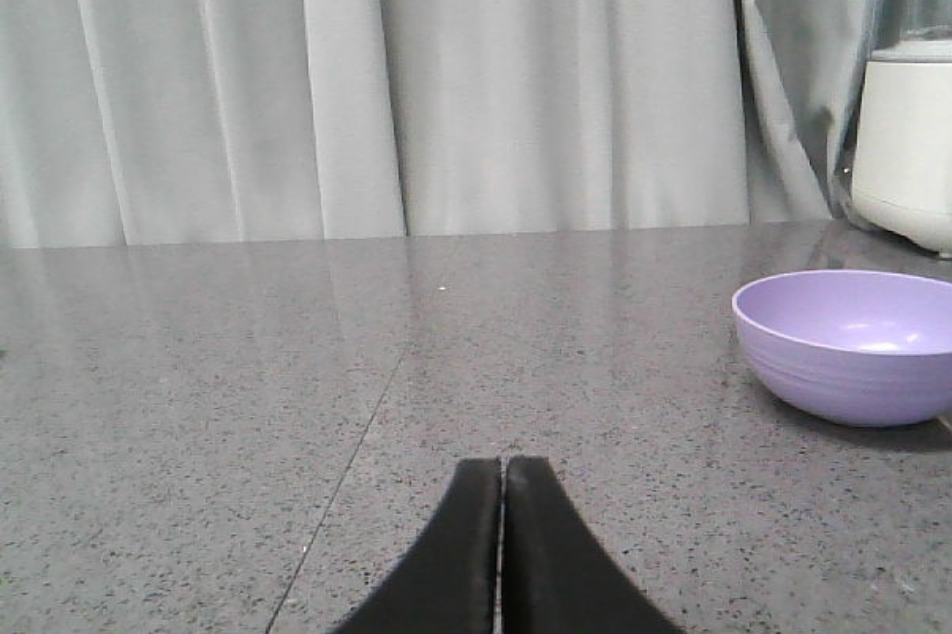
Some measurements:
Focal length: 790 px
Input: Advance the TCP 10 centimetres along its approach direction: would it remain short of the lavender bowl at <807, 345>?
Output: Yes.
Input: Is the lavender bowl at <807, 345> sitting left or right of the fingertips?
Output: Easy: right.
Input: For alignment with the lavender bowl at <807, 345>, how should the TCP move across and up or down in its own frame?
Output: It's 14.6 centimetres right and 7.7 centimetres down in the gripper's frame.
